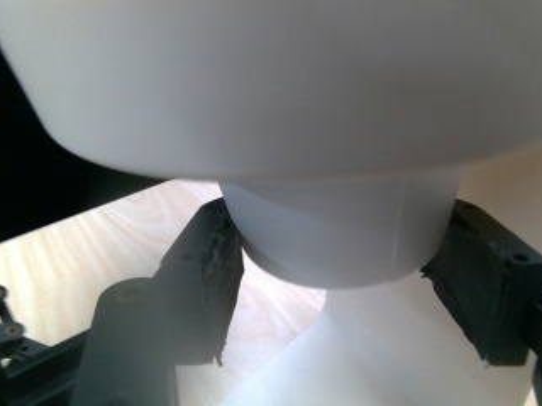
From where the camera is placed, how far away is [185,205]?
37.3 cm

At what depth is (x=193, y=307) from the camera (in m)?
0.073

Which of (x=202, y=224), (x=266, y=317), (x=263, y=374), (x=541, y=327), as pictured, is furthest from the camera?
(x=266, y=317)

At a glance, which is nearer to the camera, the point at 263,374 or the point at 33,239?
the point at 263,374

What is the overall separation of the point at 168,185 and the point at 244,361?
251 millimetres

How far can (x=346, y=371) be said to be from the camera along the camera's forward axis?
18.8 cm

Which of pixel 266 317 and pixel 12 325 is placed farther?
pixel 266 317

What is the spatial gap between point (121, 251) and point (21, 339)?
0.437ft

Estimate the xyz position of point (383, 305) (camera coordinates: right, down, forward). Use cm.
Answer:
(5.9, 5.4, 18.8)

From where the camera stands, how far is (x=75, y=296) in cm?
27.6

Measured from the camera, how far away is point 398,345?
187mm

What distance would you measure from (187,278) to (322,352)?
0.501 feet

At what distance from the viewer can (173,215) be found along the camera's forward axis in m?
0.358

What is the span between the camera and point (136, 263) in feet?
0.989

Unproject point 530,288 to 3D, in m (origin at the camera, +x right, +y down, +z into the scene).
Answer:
(0.049, 0.016, 0.065)

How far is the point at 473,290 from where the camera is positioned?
0.251 ft

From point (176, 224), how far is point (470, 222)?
296 mm
